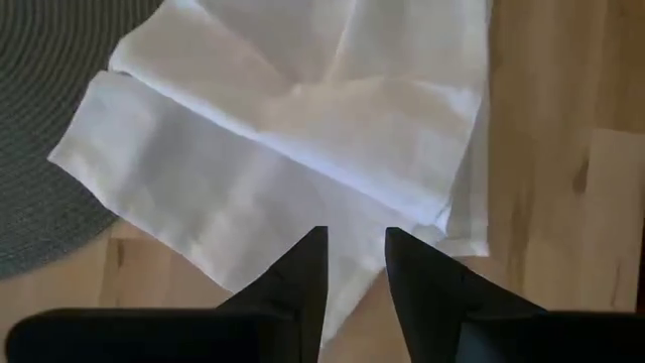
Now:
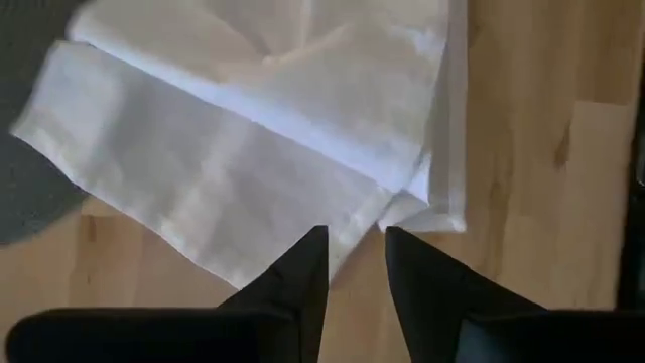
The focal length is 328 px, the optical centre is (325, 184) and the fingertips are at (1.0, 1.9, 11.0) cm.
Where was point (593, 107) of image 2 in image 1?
[611, 135]
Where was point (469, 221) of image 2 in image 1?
[491, 246]
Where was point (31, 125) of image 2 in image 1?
[67, 150]
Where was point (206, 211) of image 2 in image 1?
[234, 236]
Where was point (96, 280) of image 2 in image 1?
[124, 302]
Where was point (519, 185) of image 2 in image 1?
[540, 211]
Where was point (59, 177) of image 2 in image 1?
[92, 202]
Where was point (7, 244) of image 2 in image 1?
[38, 266]
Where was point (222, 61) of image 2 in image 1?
[255, 97]
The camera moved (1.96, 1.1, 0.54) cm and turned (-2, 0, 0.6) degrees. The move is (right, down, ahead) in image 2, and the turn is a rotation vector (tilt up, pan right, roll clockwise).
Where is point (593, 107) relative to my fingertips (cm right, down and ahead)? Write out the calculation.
In image 1: (611, 135)
Lens distortion: small
With the camera's turn undone = (611, 135) rotated by (2, 0, -0.6) degrees = (612, 120)
Parallax in x = 612 − 593 = 19 px
Pixels from centre = 612 − 325 = 287 px
Depth = (focal length × move right − pixels from centre × move ahead) / parallax = (328 × 1.96 − 287 × 0.54) / 19 = (642.88 − 154.98) / 19 = 487.9 / 19 = 25.7 cm
Right of the camera ≈ 21.4 cm
Down from the camera ≈ -6.2 cm
Offset = (right, down, depth) − fingertips = (21.4, -6.2, 25.7) − (1.0, 1.9, 11.0) = (20.4, -8.1, 14.7) cm
Between the fingers? no
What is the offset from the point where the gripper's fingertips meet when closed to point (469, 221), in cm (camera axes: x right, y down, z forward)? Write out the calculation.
In image 1: (491, 246)
Lens distortion: small
With the camera's turn undone = (491, 246) rotated by (2, 0, -0.6) degrees = (491, 232)
Parallax in x = 491 − 469 = 22 px
Pixels from centre = 491 − 325 = 166 px
Depth = (focal length × move right − pixels from centre × move ahead) / parallax = (328 × 1.96 − 166 × 0.54) / 22 = (642.88 − 89.64) / 22 = 553.24 / 22 = 25.1 cm
Right of the camera = (x − centre x) × depth / focal length = (469 − 325) × 25.1 / 328 = 11.0 cm
Down from the camera = (y − centre y) × depth / focal length = (221 − 184) × 25.1 / 328 = 2.8 cm
Offset = (right, down, depth) − fingertips = (11.0, 2.8, 25.1) − (1.0, 1.9, 11.0) = (10.0, 0.9, 14.1) cm
Between the fingers? no
